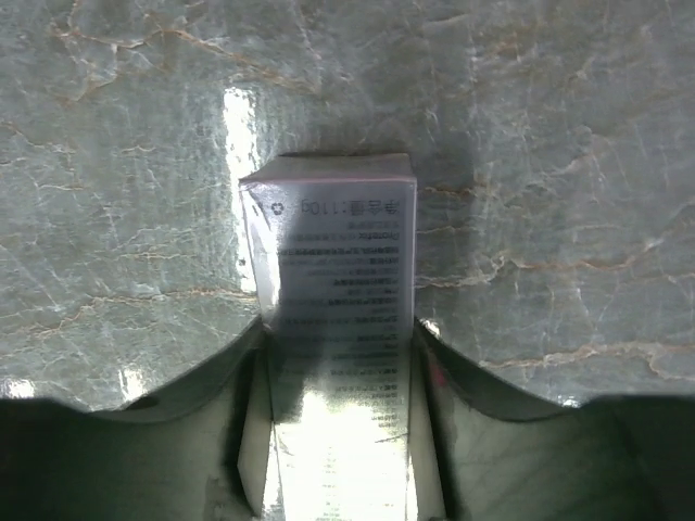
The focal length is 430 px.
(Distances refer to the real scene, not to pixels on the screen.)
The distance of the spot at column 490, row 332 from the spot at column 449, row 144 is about 69 millimeters.
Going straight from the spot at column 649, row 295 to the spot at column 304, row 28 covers 141 millimeters.
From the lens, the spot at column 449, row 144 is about 131 millimeters away.
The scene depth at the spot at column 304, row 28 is 123 millimeters.
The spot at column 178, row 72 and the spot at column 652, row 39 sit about 136 millimeters from each other.
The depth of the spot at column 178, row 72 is 131 millimeters.
